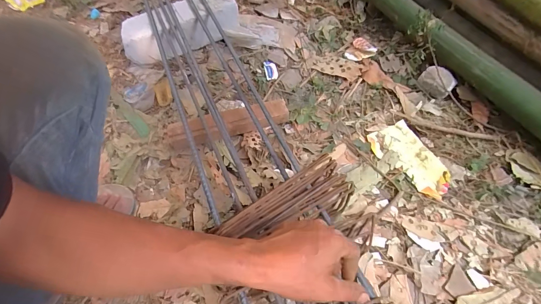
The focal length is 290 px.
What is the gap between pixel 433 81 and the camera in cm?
69.7

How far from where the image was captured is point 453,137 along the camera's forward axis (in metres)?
0.66

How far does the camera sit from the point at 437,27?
2.161ft

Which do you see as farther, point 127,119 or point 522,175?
point 127,119

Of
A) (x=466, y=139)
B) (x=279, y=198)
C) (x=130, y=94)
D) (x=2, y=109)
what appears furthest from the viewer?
(x=130, y=94)

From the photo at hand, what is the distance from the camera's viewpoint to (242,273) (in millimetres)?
296

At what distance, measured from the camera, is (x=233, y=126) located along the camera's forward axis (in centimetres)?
65.6

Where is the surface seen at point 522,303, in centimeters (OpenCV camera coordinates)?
(41.5, 25.1, 50.3)

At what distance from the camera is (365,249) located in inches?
21.39

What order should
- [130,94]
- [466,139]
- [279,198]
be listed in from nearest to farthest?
[279,198], [466,139], [130,94]

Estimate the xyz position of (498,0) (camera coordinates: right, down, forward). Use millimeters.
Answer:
(486, -325, 631)

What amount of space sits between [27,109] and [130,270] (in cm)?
18.6

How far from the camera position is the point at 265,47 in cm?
83.7

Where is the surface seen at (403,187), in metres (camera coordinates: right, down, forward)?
(0.278, 0.073, 0.618)

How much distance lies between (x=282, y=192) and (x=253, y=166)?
0.527ft

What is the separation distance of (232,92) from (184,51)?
159 mm

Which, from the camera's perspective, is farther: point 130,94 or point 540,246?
point 130,94

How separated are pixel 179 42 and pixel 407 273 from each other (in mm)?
707

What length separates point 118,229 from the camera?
0.29m

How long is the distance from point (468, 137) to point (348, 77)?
30.2 cm

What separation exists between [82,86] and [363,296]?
38.6cm

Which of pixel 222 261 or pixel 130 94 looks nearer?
pixel 222 261

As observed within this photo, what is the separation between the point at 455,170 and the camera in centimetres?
61.9
